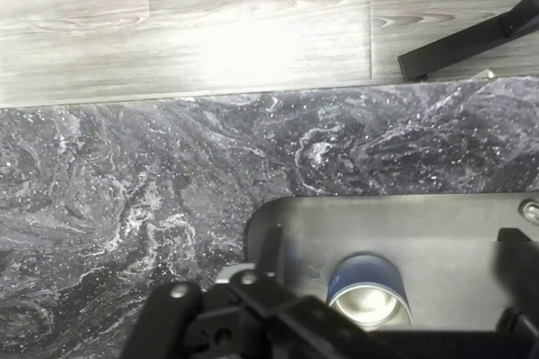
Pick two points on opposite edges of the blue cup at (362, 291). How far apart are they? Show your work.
True size ≈ 8.4 cm
Edge pixels: (327, 296), (403, 287)
Apparent size = √((403 − 327)² + (296 − 287)²) = 77 px
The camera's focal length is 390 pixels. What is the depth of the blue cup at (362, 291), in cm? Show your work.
Distance = focal length × true size ÷ apparent size = 390 × 8.4 ÷ 77 = 42.5 cm
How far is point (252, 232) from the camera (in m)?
0.36
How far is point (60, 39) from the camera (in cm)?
113.7
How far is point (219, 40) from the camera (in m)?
1.07
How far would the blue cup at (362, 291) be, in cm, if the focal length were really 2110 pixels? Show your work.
Distance = focal length × true size ÷ apparent size = 2110 × 8.4 ÷ 77 = 230.2 cm
